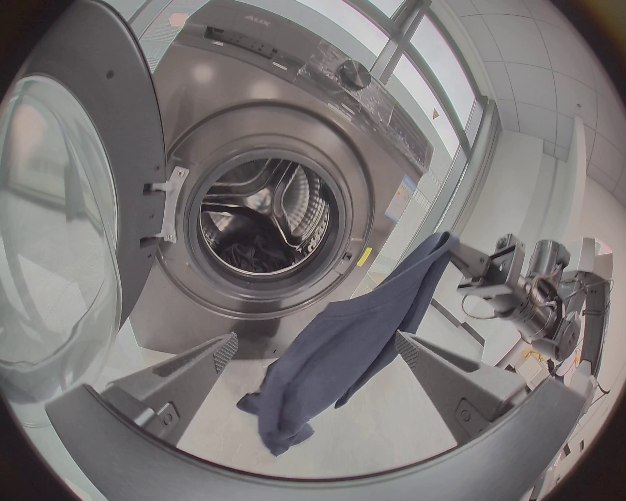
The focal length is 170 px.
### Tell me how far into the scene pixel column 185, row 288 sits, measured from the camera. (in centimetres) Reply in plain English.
The distance from the camera to pixel column 185, row 288 is 29.8 centimetres.

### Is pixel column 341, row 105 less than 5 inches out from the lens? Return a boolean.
false

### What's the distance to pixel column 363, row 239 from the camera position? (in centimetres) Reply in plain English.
The depth of pixel column 363, row 239 is 41.0 centimetres.

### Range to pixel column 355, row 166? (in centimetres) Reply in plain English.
The depth of pixel column 355, row 166 is 30.8 centimetres.

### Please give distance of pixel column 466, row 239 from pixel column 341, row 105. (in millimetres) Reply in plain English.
Pixel column 341, row 105 lies at a distance from pixel column 466, row 239 of about 2521 millimetres.

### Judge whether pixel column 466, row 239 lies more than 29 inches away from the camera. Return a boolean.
true

